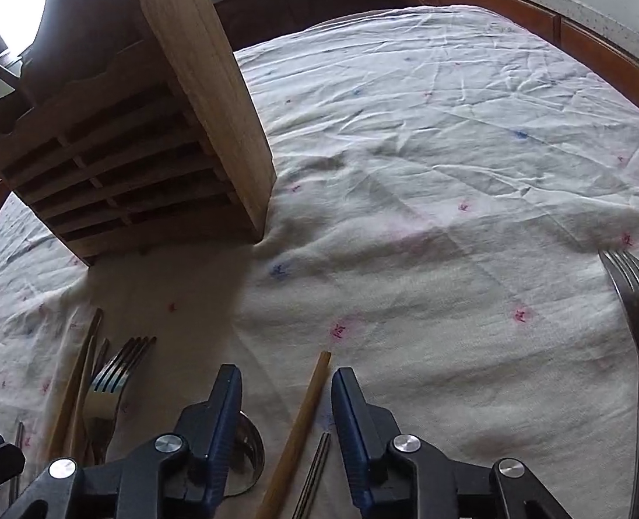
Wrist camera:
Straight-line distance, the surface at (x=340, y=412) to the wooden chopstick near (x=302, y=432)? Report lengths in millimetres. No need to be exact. about 31 mm
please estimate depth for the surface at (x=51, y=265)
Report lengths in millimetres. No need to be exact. about 233 mm
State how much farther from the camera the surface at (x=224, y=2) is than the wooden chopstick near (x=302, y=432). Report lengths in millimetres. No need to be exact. about 869 mm
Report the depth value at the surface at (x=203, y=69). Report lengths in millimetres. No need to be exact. about 134 mm
